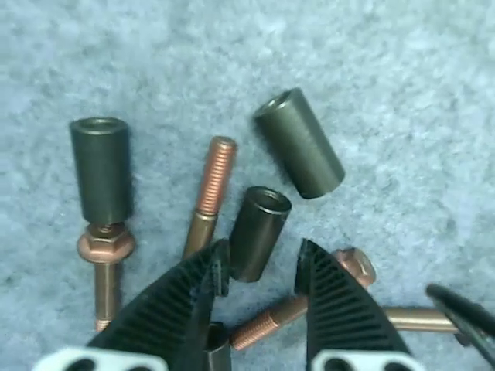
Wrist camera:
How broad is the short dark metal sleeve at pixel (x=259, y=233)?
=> 1.7 cm.
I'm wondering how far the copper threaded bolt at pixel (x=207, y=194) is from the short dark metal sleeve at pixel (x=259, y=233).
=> 2.3 cm.
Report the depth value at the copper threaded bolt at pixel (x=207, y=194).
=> 12.7 cm.
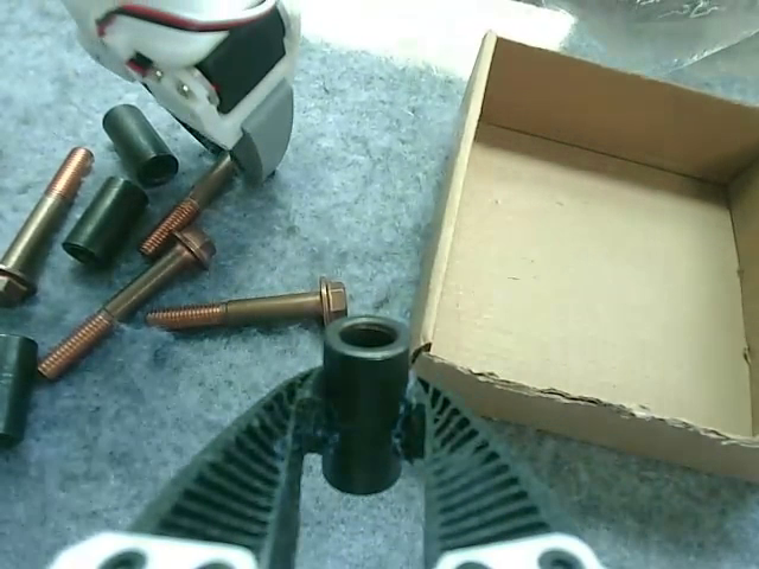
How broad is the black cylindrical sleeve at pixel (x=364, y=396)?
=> 1.6 cm.
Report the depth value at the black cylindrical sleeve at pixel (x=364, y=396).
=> 10.9 cm.
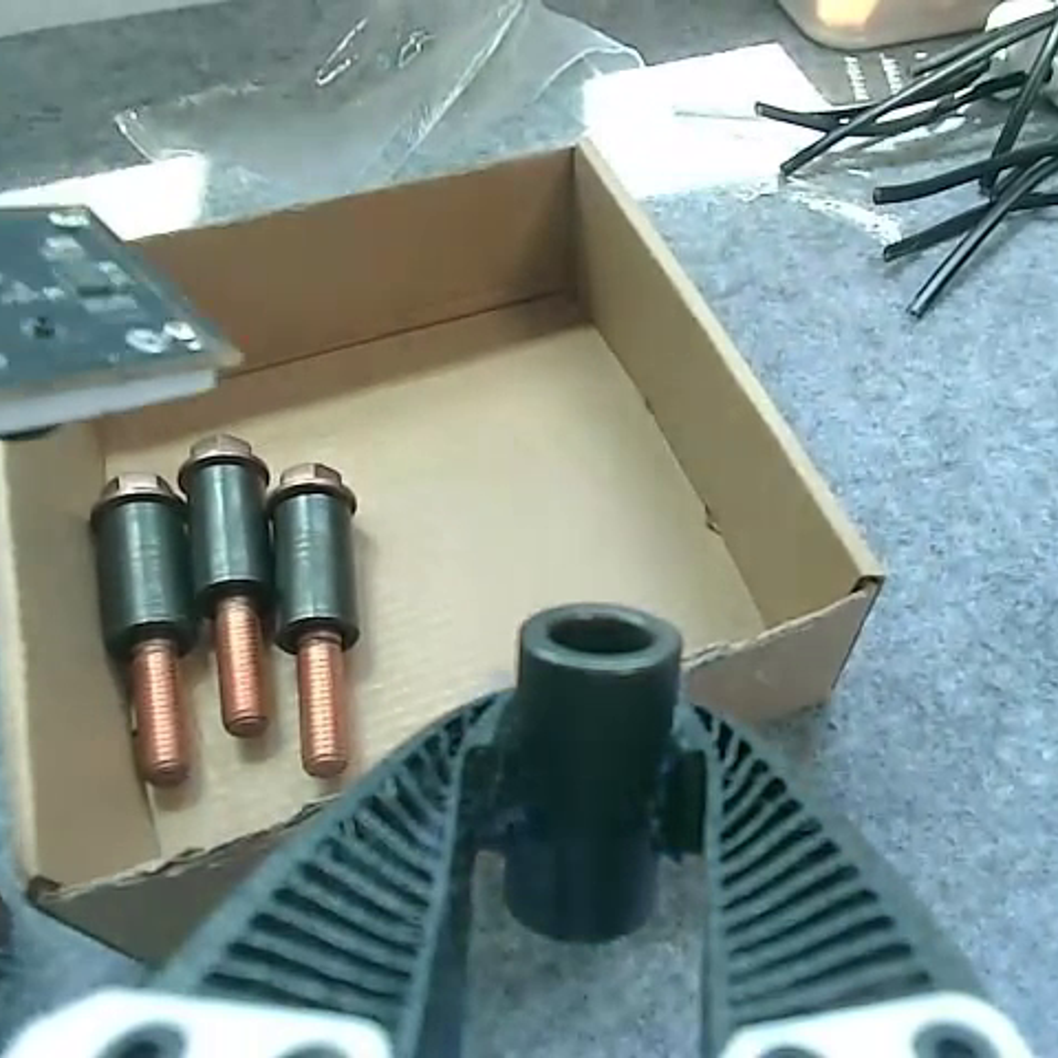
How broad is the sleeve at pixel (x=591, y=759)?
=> 1.9 cm.
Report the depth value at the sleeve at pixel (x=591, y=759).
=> 11.1 cm.
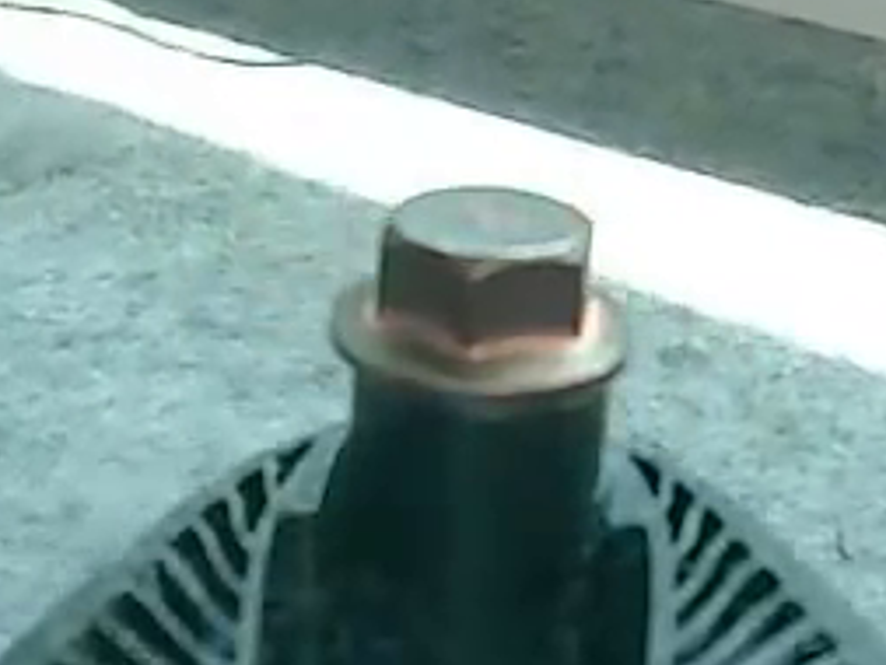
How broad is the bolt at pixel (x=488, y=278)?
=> 1.4 cm.
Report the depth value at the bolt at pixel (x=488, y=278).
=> 10.5 cm.
